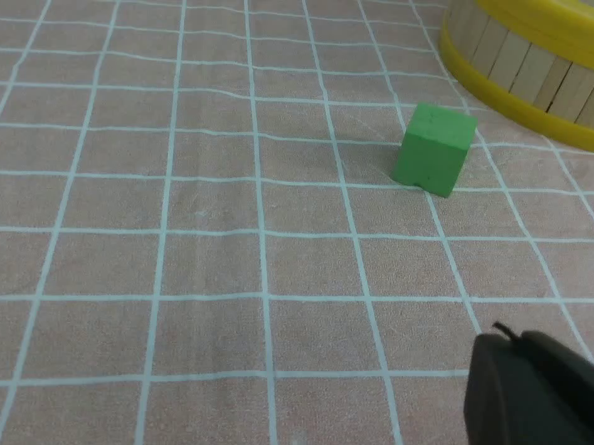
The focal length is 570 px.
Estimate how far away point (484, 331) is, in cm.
25.4
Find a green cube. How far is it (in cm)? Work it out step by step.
Pixel: (439, 135)
Edges: (421, 188), (447, 109)
Span in the image = sqrt((447 - 421)^2 + (188 - 109)^2) = 83 px
Real span: about 4.5 cm
Depth = focal length * real span / span in the image = 570 * 4.5 / 83 = 30.9 cm
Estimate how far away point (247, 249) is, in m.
0.267
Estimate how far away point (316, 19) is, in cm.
43.9
